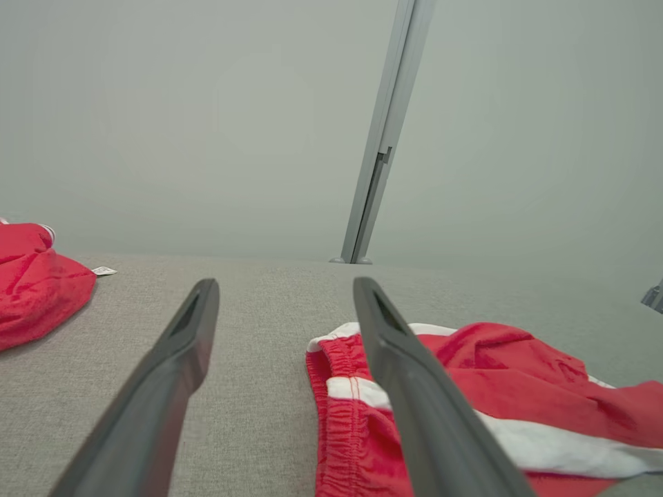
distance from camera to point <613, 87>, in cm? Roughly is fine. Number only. 79
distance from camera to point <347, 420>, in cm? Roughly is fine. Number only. 18
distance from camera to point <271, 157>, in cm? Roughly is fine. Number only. 67
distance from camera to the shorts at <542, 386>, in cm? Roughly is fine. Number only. 24
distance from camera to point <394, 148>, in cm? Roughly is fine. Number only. 74
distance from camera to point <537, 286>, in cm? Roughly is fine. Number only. 56
